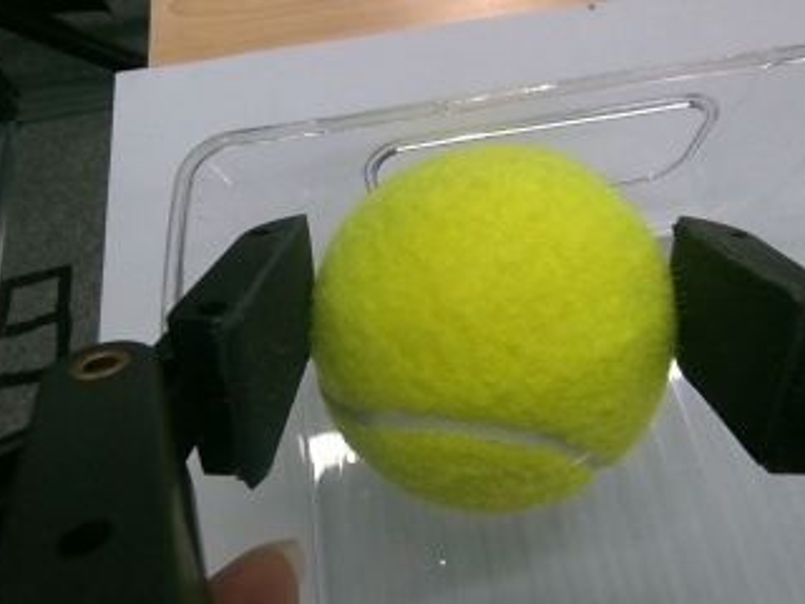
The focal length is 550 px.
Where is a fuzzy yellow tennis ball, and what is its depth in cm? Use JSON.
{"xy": [494, 325], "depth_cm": 6.8}
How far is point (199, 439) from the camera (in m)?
0.078
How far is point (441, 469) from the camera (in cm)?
7.6
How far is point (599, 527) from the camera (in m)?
0.146
